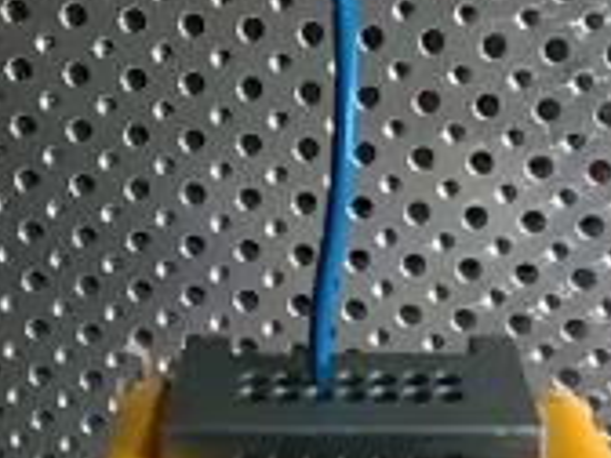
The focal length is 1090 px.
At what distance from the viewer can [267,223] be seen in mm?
391

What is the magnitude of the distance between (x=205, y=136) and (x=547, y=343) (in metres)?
0.144

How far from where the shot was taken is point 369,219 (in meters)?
0.385

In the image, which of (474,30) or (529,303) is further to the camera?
(529,303)

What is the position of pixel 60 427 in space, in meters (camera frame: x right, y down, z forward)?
(-0.097, 0.079, 0.435)

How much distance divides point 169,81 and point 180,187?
0.038 meters

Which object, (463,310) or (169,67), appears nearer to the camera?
(169,67)

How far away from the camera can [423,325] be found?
399 mm

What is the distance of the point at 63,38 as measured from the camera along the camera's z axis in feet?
1.230

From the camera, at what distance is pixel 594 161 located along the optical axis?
14.51 inches

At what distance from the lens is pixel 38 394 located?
43.0 cm

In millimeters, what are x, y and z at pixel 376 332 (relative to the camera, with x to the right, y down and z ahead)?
(26, 39, 404)

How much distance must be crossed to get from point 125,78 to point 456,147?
0.115 m

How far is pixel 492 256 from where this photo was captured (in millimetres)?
386

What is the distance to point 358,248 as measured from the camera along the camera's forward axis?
39.1 centimetres

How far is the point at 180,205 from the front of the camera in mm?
393

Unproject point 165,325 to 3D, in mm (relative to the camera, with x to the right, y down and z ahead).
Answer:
(-53, 36, 412)

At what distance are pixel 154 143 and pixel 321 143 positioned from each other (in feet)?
0.193

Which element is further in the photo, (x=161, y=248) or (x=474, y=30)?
(x=161, y=248)

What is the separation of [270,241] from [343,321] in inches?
1.61

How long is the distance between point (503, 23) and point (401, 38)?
3.3 centimetres
